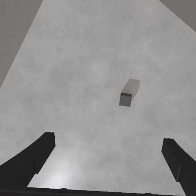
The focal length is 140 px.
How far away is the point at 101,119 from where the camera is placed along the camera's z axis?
0.315m

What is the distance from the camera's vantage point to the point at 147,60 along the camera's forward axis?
0.263 meters

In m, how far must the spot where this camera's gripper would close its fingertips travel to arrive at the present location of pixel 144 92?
0.196

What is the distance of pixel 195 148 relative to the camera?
0.293 m

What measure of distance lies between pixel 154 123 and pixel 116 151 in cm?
11.5

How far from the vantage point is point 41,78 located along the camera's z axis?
0.314 meters

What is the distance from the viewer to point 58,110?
0.329 metres

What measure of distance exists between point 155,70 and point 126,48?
0.236ft

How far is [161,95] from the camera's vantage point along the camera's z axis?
10.87 inches

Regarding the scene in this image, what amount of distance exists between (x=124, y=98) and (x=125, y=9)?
165 millimetres

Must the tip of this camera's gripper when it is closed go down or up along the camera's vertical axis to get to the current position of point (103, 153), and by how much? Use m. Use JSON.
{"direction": "down", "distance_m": 0.102}

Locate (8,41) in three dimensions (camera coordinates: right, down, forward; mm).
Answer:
(-778, -499, 1273)

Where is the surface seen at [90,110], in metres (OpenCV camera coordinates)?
(-0.016, 0.028, 0.314)

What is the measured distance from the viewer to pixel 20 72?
0.319m

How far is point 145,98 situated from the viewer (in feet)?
0.931

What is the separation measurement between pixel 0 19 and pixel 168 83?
1.508 metres

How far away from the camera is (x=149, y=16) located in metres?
0.242

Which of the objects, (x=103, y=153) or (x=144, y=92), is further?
(x=103, y=153)

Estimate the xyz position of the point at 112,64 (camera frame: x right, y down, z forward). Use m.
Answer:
(0.031, -0.068, 0.277)

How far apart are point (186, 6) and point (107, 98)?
3.698 ft

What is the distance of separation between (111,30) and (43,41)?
140 mm
